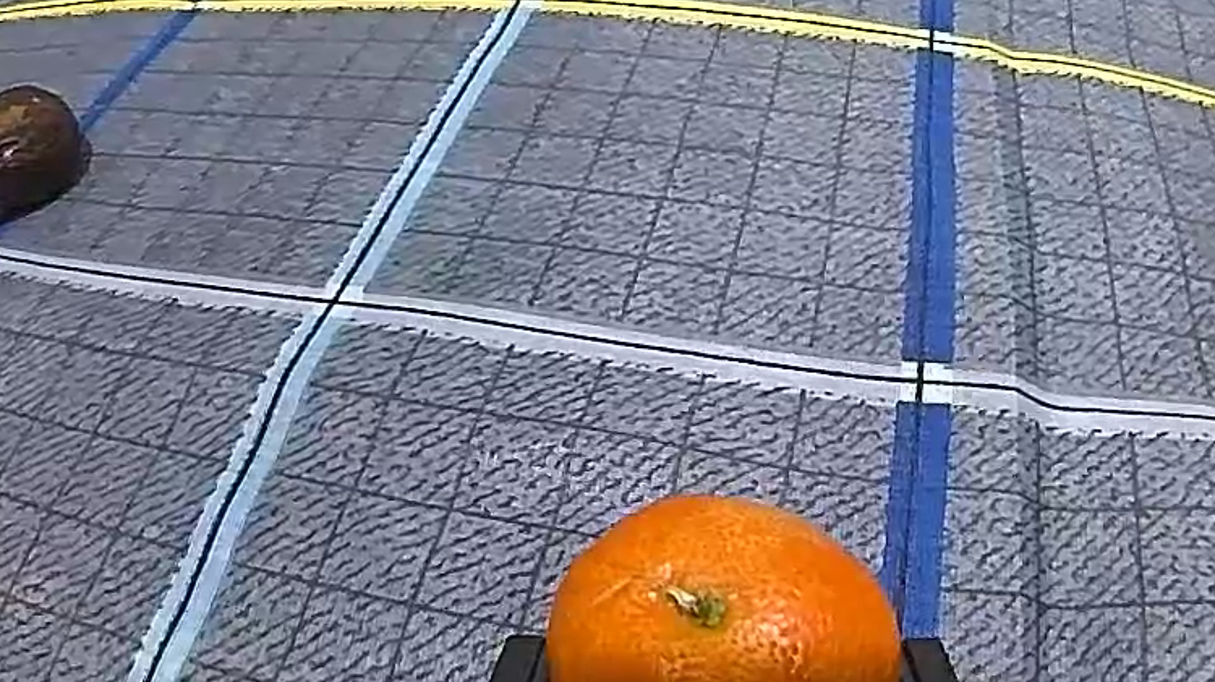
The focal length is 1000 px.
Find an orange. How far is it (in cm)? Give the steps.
Location: (721, 664)
Opposite edges: (549, 672), (899, 672)
Apparent size = 899 - 549 = 350 px
True size ≈ 3.7 cm
Depth = focal length · true size / apparent size = 1000 · 3.7 / 350 = 10.6 cm
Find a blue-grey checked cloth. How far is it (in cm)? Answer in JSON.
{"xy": [886, 221], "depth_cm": 18.4}
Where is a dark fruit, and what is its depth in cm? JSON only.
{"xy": [12, 153], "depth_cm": 17.8}
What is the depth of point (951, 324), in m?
0.168
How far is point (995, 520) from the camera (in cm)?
14.4
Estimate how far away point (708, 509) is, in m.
0.111
